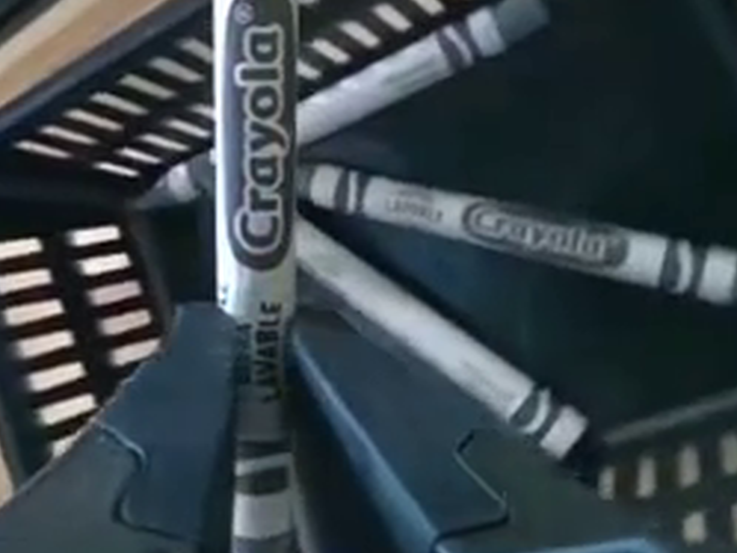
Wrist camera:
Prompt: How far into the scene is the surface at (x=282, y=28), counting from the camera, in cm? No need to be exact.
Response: 10 cm

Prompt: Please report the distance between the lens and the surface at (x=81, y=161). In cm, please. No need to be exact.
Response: 19 cm

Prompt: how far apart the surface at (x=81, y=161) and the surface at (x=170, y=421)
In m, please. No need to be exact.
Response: 0.13 m

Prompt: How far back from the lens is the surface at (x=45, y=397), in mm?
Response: 184 mm

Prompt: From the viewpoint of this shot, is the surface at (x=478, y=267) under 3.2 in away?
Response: No

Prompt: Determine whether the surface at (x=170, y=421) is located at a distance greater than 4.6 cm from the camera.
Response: Yes

